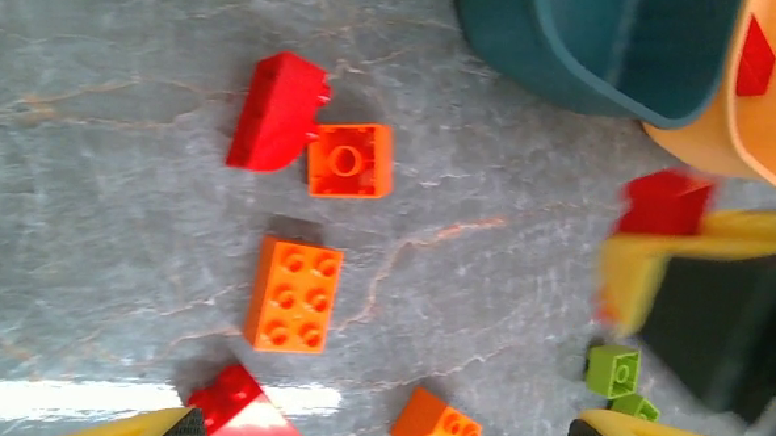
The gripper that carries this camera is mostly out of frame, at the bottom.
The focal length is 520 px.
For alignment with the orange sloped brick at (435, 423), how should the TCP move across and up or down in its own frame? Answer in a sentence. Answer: The gripper should go 0.026 m to the right and 0.132 m down.
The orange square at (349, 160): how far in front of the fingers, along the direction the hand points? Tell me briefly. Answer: 0.150 m in the pointing direction.
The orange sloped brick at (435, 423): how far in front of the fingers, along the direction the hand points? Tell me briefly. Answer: 0.133 m in the pointing direction.
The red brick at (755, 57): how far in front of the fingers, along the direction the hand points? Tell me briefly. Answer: 0.340 m in the pointing direction.
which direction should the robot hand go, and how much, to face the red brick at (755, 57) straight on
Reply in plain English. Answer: 0.275 m to the right and 0.030 m up in the end effector's frame.
